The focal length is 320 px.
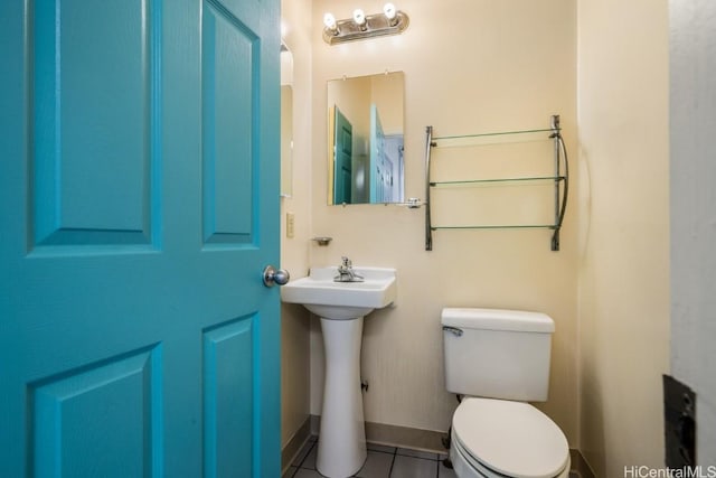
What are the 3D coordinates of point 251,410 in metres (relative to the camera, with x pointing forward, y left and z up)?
(0.88, 0.30, -0.48)

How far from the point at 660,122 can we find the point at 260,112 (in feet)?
3.77

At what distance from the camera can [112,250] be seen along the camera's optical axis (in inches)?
21.5

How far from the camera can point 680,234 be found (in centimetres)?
30

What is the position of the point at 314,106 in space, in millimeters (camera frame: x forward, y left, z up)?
(1795, 245, 752)

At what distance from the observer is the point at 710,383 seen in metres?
0.28

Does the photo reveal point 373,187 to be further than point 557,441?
Yes

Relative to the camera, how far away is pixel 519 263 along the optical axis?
1.52 metres

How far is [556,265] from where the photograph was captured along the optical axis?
1.48 meters

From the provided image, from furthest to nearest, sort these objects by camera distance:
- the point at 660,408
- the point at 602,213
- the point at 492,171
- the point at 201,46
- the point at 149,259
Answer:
the point at 492,171
the point at 602,213
the point at 660,408
the point at 201,46
the point at 149,259

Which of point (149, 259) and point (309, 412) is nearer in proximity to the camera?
point (149, 259)

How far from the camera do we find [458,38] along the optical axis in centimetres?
160

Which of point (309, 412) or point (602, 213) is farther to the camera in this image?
point (309, 412)

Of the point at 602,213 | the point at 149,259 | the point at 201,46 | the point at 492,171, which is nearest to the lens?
the point at 149,259

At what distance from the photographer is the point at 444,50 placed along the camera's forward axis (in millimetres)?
1615

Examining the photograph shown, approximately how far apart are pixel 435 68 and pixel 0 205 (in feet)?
5.61

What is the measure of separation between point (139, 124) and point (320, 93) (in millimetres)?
1360

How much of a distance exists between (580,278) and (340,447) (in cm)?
134

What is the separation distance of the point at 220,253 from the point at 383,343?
1160 mm

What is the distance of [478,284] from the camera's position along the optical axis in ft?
5.13

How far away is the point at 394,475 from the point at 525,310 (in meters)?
0.97

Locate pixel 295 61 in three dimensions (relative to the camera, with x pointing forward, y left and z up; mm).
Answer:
(1634, 322, 922)

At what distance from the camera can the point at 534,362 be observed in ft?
4.36
